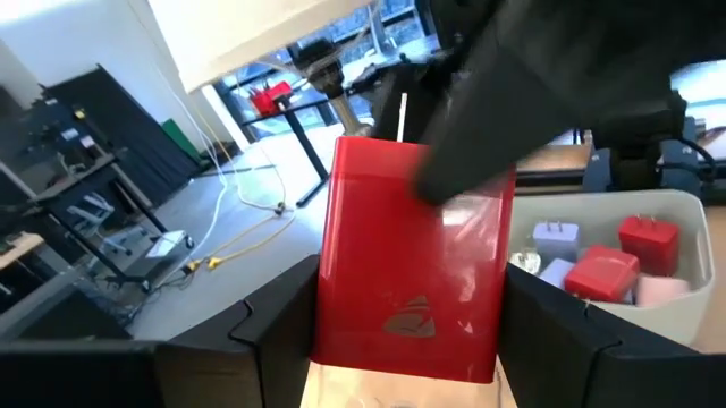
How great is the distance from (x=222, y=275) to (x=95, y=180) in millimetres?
1247

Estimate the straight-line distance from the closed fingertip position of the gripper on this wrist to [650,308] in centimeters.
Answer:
31.7

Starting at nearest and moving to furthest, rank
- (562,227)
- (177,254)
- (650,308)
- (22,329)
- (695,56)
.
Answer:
(695,56) < (650,308) < (562,227) < (22,329) < (177,254)

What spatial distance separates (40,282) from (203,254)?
3.373 feet

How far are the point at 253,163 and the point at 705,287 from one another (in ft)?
14.955

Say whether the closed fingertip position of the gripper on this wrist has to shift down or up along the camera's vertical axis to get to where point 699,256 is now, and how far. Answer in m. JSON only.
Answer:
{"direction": "down", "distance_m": 0.026}

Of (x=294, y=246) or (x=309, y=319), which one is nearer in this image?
(x=309, y=319)

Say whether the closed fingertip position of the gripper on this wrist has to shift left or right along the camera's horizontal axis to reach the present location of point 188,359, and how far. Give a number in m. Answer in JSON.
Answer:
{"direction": "left", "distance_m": 0.031}

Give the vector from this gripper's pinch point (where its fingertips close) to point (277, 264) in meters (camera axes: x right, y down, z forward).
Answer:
(-0.601, 0.360, 2.331)

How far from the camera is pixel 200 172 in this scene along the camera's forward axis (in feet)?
16.698

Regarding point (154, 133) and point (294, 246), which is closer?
point (294, 246)

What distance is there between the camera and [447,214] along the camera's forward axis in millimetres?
87

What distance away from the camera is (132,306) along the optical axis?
2.758 m

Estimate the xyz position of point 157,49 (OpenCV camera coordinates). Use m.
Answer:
(-2.604, -1.974, 4.528)

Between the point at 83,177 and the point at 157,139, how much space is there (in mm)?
2180

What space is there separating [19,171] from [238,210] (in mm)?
1558

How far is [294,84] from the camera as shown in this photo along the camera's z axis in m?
2.847

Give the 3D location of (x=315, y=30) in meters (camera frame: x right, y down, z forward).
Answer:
(-0.036, -0.128, 0.262)

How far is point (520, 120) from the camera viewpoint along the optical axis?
0.250 ft

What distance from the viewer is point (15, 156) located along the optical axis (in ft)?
7.892

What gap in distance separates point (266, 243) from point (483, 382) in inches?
110.17

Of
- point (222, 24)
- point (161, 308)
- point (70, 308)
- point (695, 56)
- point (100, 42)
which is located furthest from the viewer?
point (100, 42)

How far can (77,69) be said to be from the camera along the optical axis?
408.2cm

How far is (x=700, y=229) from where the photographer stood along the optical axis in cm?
34.0

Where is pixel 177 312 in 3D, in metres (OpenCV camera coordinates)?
(-1.283, 0.712, 2.479)

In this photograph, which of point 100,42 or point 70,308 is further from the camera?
point 100,42

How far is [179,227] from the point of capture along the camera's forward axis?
12.498ft
